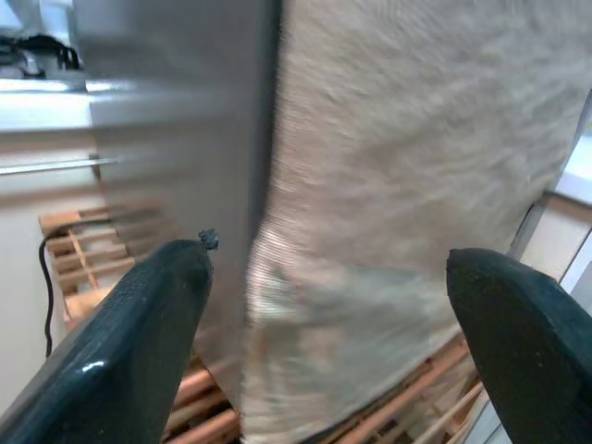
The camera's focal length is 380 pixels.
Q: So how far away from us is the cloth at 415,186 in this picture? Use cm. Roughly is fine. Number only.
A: 20
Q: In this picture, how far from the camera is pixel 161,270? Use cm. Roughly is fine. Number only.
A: 7
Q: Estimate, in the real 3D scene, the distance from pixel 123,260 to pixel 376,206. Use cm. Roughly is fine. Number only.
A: 38
